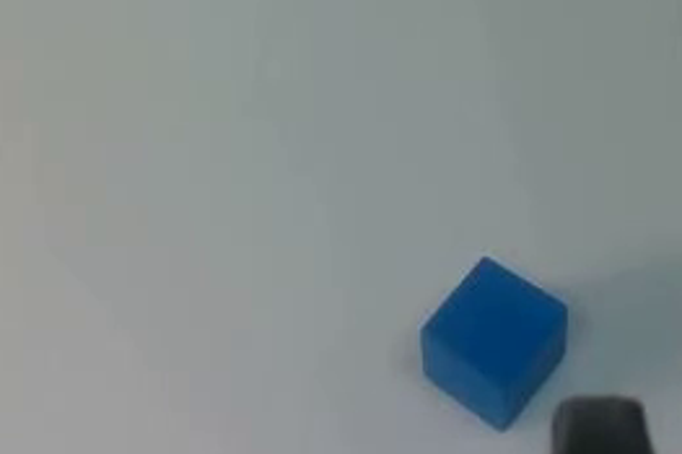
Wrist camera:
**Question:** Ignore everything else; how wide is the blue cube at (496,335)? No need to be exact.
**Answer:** 3 centimeters.

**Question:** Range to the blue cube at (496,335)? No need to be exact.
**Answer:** 42 centimeters.

